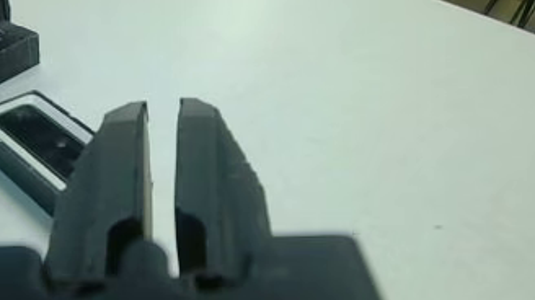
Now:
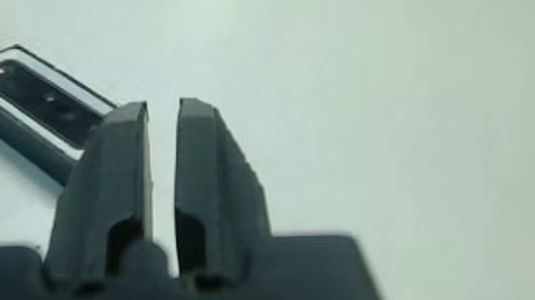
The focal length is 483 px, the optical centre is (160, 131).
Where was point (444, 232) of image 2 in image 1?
out of view
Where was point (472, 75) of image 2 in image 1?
[484, 137]
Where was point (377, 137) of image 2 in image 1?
[383, 197]
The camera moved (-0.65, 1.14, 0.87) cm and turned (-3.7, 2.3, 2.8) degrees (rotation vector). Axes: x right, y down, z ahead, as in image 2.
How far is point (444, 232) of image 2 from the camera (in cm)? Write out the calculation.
In image 1: out of view, so can't triangulate
Depth by eye ≈ 24.7 cm
